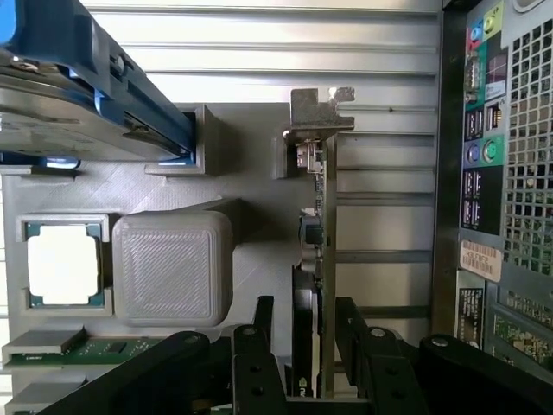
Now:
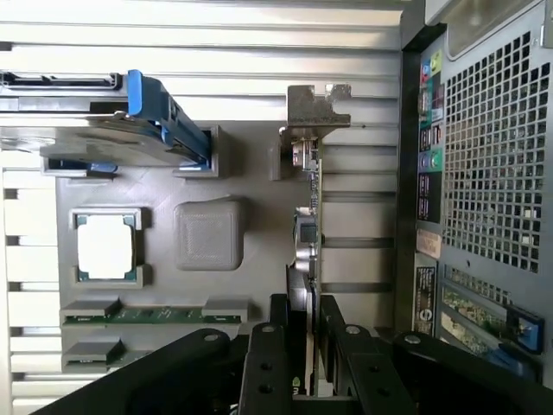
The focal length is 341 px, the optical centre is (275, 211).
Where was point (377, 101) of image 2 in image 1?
[408, 78]
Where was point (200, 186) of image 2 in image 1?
[184, 186]
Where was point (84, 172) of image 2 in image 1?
[28, 168]
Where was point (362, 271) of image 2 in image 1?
[388, 291]
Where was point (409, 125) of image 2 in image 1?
[451, 108]
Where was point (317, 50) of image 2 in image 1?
[332, 14]
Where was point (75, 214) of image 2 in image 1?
[25, 223]
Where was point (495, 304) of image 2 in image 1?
out of view
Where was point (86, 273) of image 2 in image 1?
[40, 297]
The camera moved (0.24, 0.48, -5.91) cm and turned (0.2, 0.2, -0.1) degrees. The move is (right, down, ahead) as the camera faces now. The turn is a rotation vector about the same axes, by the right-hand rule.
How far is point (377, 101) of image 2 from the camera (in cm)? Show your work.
In image 1: (408, 78)
Lens distortion: small
Without the rotation = (408, 78) rotated by (-0.2, -0.2, 0.1) degrees = (407, 80)
Parallax in x = 407 − 377 = 30 px
Pixels from centre = 407 − 275 = 132 px
Depth = (focal length × move right − pixels from centre × move ahead) / parallax = (341 × 0.24 − 132 × (-5.91)) / 30 = (81.84 − (-780.12)) / 30 = 861.96 / 30 = 28.7 cm
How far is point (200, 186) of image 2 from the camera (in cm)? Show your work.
In image 1: (184, 186)
Lens distortion: small
Without the rotation = (184, 186) rotated by (-0.2, -0.2, 0.1) degrees = (183, 187)
Parallax in x = 183 − 200 = -17 px
Pixels from centre = 183 − 275 = -92 px
Depth = (focal length × move right − pixels from centre × move ahead) / parallax = (341 × 0.24 − (-92) × (-5.91)) / (-17) = (81.84 − 543.72) / (-17) = -461.88 / (-17) = 27.2 cm
